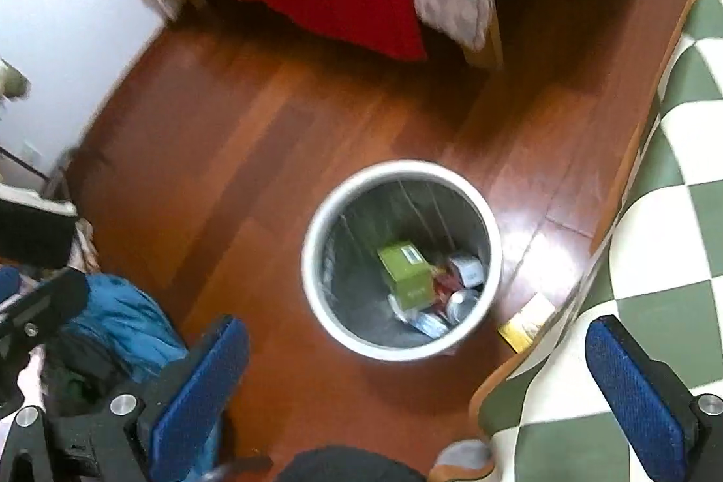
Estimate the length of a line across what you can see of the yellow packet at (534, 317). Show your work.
True span ≈ 10.0 cm
Endpoints: (507, 344), (551, 302)
Span in pixels = sqrt((551 - 507)^2 + (344 - 302)^2) = 61 px
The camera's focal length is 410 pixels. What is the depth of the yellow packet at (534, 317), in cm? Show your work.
Distance from the camera = focal length * true span / span in pixels = 410 * 10.0 / 61 = 67.2 cm
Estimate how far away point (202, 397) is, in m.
0.076
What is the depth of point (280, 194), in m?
0.881
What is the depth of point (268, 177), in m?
0.912
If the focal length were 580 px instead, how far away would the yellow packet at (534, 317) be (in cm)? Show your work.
Distance from the camera = focal length * true span / span in pixels = 580 * 10.0 / 61 = 95.1 cm
